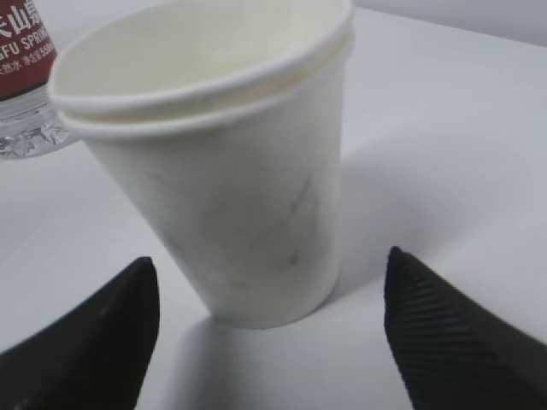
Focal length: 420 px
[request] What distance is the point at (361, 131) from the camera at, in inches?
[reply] 8.8 in
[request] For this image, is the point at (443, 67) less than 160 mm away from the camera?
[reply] no
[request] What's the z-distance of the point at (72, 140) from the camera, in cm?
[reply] 26.1 cm
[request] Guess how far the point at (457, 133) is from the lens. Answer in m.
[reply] 0.209 m
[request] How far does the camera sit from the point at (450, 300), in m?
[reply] 0.090 m
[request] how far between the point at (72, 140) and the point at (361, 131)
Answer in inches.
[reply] 6.9 in
